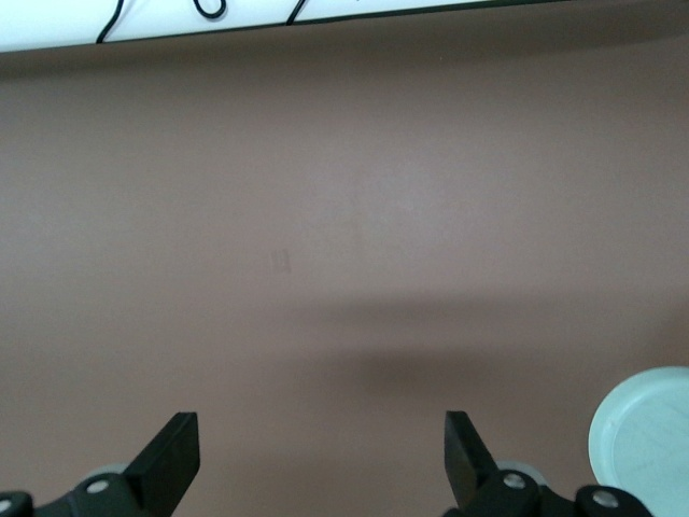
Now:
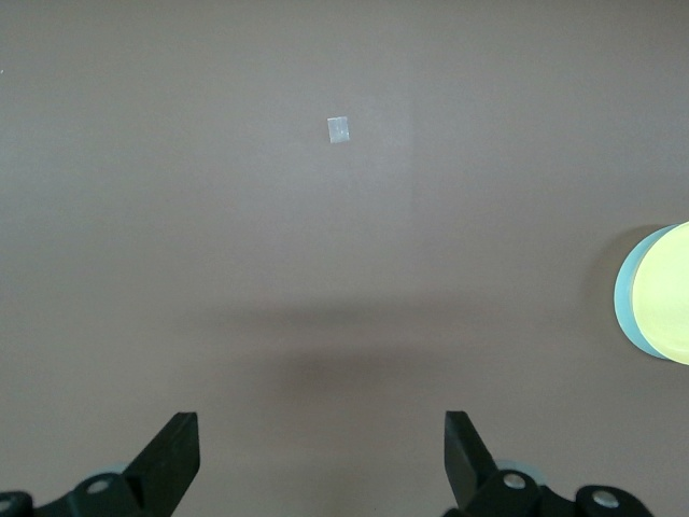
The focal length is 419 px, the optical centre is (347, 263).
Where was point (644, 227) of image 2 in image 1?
[616, 373]
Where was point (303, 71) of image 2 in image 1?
[244, 209]
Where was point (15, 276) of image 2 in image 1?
out of view
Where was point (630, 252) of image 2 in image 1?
[601, 400]
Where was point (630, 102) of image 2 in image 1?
[591, 238]
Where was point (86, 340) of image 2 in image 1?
[44, 460]
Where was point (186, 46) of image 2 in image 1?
[138, 187]
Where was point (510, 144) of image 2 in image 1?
[458, 282]
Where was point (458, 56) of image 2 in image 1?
[398, 192]
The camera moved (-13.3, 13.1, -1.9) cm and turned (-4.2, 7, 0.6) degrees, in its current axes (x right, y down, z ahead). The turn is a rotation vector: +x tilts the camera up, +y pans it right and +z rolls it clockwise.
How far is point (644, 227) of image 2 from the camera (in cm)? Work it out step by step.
Match in image 1: (616, 373)
Lens distortion: small
With the camera's turn undone = (616, 373) rotated by (4.2, -7, -0.6) degrees = (546, 332)
Disparity in y = 332 - 227 = 105 px
Pixels from centre = 332 - 263 = 69 px
Depth = (focal length × move down - pixels from centre × move ahead) / disparity = (419 × 13.1 - 69 × (-1.9)) / 105 = (5488.9 - (-131.1)) / 105 = 5620 / 105 = 53.5 cm
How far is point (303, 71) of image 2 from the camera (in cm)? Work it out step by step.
Match in image 1: (244, 209)
Lens distortion: small
With the camera's turn undone = (244, 209) rotated by (4.2, -7, -0.6) degrees = (185, 176)
Disparity in x = 185 - 303 = -118 px
Pixels from centre = 185 - 347 = -162 px
Depth = (focal length × move right - pixels from centre × move ahead) / disparity = (419 × (-13.3) - (-162) × (-1.9)) / (-118) = (-5572.7 - 307.8) / (-118) = -5880.5 / (-118) = 49.8 cm
